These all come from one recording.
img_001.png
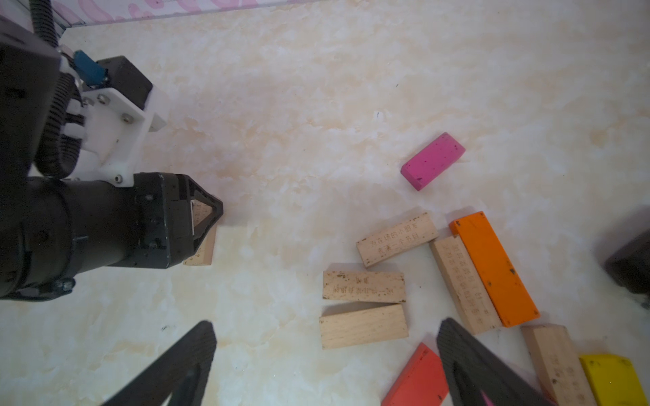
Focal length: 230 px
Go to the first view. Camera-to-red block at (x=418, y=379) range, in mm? Its depth is about 183 millimetres.
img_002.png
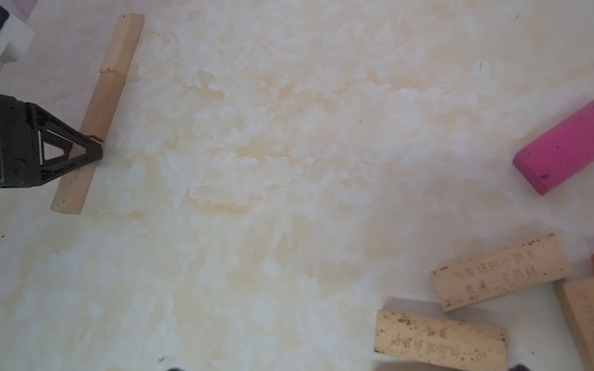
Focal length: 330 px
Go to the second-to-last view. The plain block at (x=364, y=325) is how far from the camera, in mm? About 201 millimetres from the camera.
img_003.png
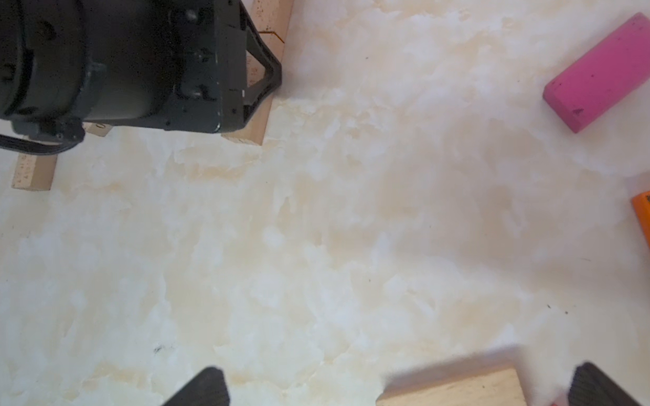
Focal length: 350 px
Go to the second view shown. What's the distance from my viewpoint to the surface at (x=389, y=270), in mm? 221 millimetres, roughly.
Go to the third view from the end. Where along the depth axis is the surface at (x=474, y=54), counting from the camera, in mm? Maybe 291 millimetres.
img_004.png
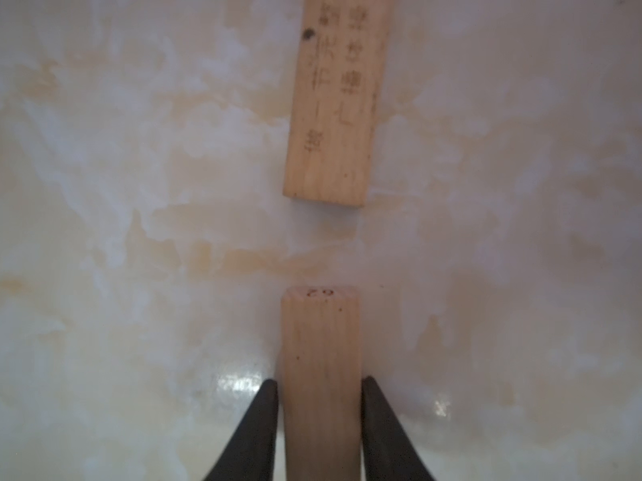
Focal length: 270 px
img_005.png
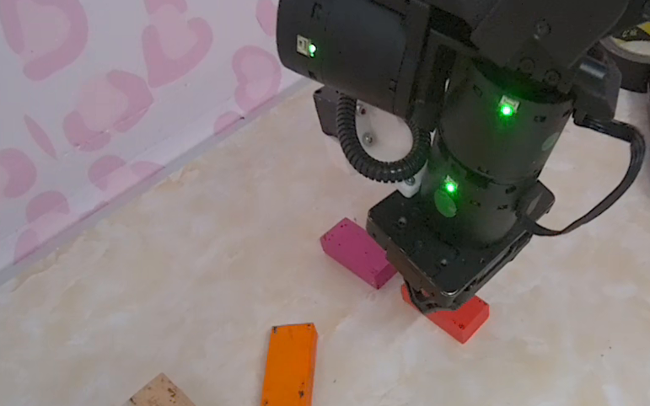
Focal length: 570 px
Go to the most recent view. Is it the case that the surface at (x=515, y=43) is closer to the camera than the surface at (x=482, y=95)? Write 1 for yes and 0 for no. 1
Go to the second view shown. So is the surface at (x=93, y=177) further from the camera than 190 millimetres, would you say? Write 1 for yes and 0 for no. 1
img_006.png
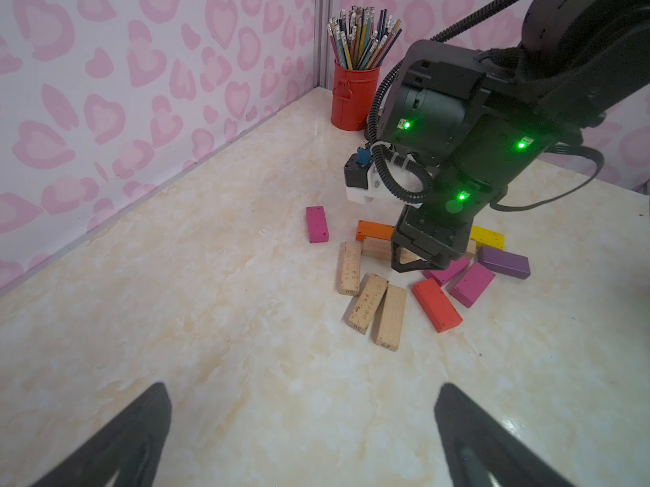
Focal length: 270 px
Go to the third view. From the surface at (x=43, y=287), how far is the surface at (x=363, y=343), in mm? 278 millimetres
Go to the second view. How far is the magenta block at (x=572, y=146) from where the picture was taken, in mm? Estimated at 184 millimetres.
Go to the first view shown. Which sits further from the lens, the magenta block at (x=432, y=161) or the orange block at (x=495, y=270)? The magenta block is further.
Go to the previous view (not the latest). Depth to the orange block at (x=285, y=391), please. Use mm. About 374 millimetres from the camera.
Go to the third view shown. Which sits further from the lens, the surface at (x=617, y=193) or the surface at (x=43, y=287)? The surface at (x=43, y=287), by depth.
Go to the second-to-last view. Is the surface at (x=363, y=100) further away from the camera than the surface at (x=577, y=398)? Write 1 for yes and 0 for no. 0
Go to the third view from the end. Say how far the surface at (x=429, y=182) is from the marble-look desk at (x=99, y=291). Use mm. Estimated: 125 millimetres.
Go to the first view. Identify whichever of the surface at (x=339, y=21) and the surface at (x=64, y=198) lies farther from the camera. The surface at (x=339, y=21) is farther.
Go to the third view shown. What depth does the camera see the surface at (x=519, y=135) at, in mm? It's about 188 millimetres away.
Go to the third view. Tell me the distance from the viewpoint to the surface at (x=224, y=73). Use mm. Depth: 165 millimetres.
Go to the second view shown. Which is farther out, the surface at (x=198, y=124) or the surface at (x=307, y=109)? It would be the surface at (x=198, y=124).
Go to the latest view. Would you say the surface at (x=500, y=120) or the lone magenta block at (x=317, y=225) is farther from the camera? It's the lone magenta block at (x=317, y=225).
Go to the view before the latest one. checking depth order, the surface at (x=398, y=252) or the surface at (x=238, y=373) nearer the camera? The surface at (x=398, y=252) is in front.
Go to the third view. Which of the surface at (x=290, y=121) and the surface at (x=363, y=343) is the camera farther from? I think the surface at (x=290, y=121).
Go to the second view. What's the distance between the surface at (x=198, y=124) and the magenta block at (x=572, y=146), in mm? Looks like 312 millimetres.
